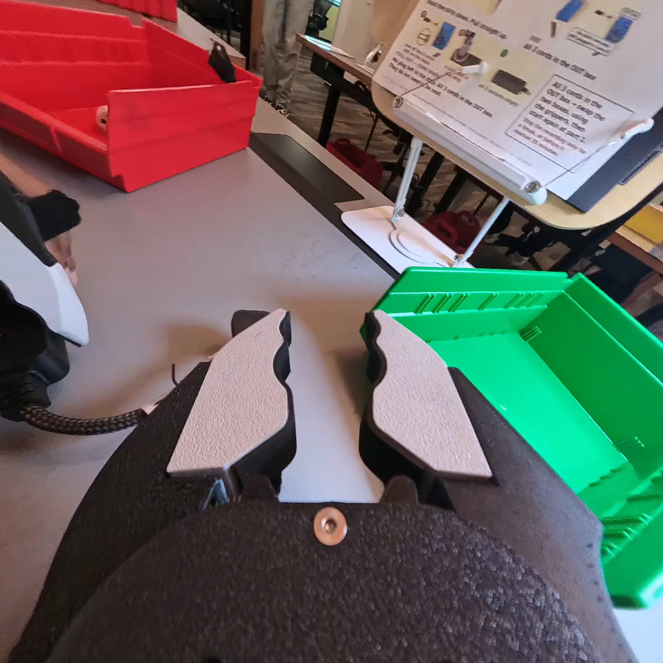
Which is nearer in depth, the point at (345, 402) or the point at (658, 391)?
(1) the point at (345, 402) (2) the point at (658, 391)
1
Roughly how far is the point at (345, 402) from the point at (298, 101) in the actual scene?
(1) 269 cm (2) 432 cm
2
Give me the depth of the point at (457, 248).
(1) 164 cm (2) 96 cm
1
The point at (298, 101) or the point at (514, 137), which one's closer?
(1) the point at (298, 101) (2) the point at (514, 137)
2
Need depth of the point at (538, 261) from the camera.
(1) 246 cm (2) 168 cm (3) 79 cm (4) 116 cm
1
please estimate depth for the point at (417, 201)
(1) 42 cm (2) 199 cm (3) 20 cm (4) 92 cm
2
